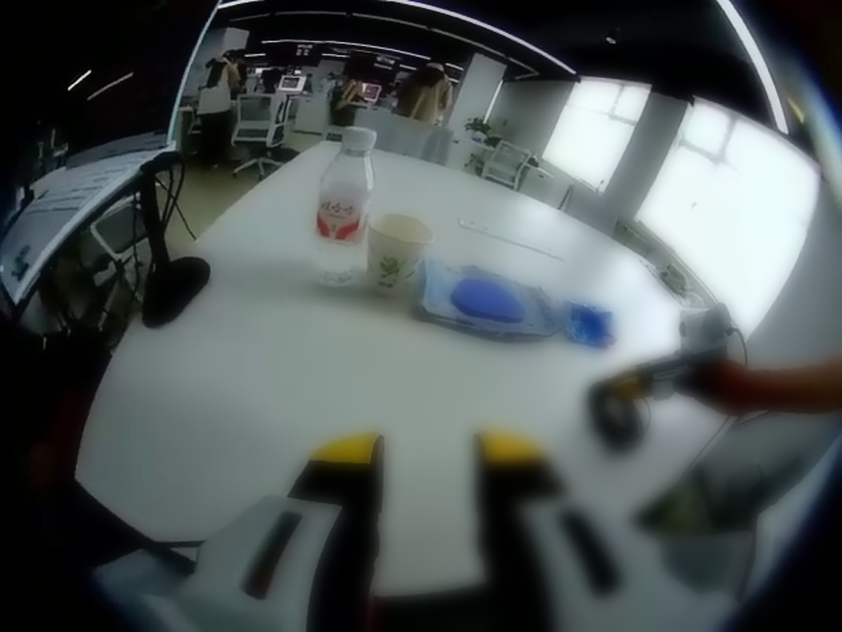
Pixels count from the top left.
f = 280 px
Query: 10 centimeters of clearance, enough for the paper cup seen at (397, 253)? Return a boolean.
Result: true
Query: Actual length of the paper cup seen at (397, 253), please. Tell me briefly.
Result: Estimated 9.2 centimeters.
